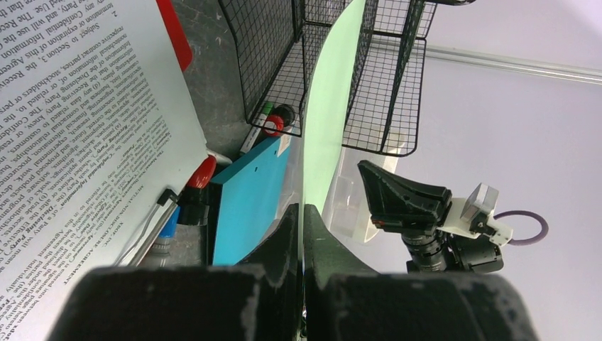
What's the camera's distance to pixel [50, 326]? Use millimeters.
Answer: 186 mm
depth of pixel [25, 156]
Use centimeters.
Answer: 14.3 cm
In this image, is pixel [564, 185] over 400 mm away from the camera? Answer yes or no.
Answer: Yes
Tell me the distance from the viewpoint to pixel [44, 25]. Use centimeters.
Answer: 13.1 cm
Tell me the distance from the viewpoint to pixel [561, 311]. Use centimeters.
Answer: 77.0 cm
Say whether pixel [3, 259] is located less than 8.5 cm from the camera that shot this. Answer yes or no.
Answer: No
